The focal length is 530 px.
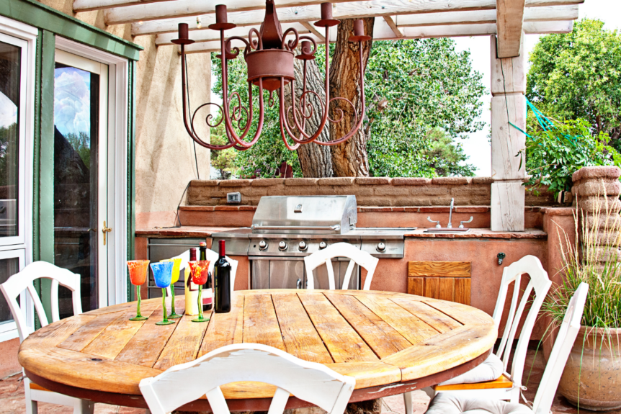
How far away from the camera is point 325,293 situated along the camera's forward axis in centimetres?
258

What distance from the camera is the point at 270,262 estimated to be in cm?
415

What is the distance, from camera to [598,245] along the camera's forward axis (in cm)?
315

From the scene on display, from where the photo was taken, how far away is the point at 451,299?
3.99 meters

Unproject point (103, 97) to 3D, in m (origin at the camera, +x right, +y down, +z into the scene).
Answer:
(-1.74, -0.92, 4.40)

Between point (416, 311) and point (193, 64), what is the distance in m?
4.08

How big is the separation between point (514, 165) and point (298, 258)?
5.85 feet

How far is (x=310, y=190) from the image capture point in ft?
15.7

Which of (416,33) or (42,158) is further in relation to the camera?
(416,33)

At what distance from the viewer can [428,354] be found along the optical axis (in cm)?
151

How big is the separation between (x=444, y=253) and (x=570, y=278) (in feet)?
3.09

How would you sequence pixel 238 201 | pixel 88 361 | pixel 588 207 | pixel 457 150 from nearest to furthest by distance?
pixel 88 361 → pixel 588 207 → pixel 238 201 → pixel 457 150

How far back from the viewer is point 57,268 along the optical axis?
241 cm

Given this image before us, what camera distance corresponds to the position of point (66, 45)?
12.7 ft

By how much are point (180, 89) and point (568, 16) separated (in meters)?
3.46

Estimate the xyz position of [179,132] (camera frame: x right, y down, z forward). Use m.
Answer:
(-1.29, -0.74, 5.19)

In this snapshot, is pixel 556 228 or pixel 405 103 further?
pixel 405 103

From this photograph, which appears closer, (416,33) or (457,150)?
(416,33)

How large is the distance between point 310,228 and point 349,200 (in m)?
0.42

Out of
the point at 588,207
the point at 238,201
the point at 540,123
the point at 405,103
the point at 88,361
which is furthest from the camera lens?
the point at 405,103

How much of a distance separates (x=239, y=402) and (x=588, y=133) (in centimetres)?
364

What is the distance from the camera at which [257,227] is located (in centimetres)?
433

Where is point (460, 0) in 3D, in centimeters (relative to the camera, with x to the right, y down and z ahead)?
(107, -148, 377)
